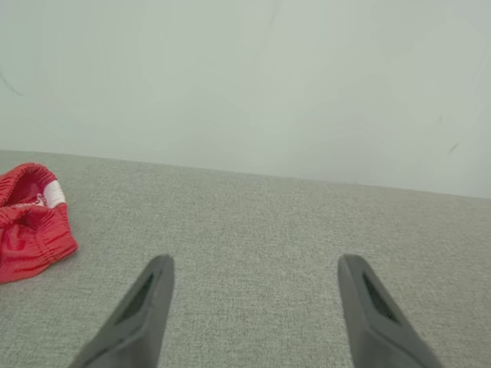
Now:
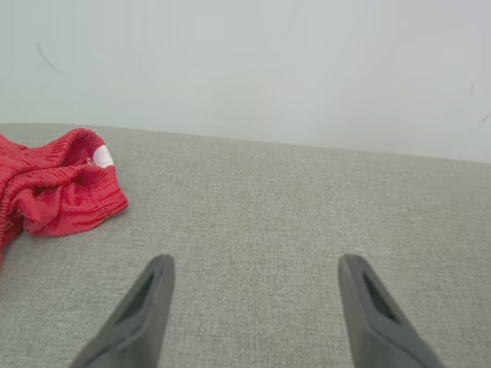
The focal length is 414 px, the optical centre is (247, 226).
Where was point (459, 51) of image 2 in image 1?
[426, 83]
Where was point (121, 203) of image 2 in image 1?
[69, 247]
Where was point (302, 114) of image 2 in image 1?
[272, 142]
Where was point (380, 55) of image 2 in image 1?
[348, 85]
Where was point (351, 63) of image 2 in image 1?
[320, 92]
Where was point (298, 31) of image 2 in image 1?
[267, 60]
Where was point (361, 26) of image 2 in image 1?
[329, 57]
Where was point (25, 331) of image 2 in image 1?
out of view
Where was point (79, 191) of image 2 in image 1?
[23, 233]
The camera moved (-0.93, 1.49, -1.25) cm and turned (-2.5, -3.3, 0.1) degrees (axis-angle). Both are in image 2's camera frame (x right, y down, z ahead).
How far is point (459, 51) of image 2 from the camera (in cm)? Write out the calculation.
In image 1: (426, 83)
Lens distortion: small
Without the rotation = (426, 83) rotated by (2.5, 3.3, -0.1) degrees = (458, 58)
Disparity in y = 58 - 51 = 7 px, too small to triangulate
Depth: about 48.1 cm
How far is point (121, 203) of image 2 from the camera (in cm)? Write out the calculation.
In image 1: (69, 247)
Lens distortion: small
Without the rotation = (69, 247) rotated by (2.5, 3.3, -0.1) degrees = (97, 229)
Disparity in y = 229 - 203 = 26 px
Pixels from centre = 229 - 226 = 3 px
Depth = (focal length * move down - pixels from centre * move ahead) / disparity = (414 * 1.49 - 3 * (-1.25)) / 26 = (616.86 - (-3.75)) / 26 = 620.61 / 26 = 23.9 cm
